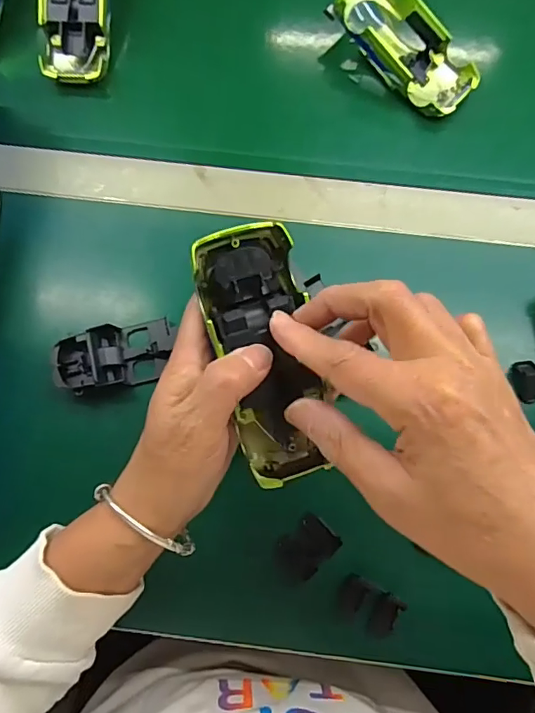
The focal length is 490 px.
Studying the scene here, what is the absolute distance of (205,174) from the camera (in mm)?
389

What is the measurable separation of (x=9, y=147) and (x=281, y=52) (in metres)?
0.26

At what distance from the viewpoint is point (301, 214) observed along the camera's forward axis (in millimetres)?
382

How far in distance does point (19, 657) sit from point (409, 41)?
51.6 centimetres

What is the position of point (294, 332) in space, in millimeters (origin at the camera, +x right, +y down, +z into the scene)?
(13, -11, 228)

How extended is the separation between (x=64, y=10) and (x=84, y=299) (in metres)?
0.25

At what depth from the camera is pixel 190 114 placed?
439 mm

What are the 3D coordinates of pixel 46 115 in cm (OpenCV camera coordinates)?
(-18.9, -20.6, 41.8)

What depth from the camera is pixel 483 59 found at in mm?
416

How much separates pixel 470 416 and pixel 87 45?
43.0 cm

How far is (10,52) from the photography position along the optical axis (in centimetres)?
45.9

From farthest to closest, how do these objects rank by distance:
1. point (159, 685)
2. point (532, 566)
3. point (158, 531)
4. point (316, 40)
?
point (316, 40) > point (159, 685) > point (158, 531) > point (532, 566)

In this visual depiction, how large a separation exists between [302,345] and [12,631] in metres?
0.20

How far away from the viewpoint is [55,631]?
0.25m

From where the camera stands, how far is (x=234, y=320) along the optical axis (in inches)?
9.71

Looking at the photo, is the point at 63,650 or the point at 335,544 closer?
the point at 63,650

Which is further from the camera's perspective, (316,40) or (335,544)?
(316,40)

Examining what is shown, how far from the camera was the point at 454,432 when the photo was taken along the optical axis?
181 mm

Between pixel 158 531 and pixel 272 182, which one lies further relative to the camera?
pixel 272 182

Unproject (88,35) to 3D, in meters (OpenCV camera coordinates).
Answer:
(-0.149, -0.269, 0.409)

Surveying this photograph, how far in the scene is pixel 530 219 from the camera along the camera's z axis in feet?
1.24

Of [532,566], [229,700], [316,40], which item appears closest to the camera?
[532,566]

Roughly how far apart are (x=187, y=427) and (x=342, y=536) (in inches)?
6.23
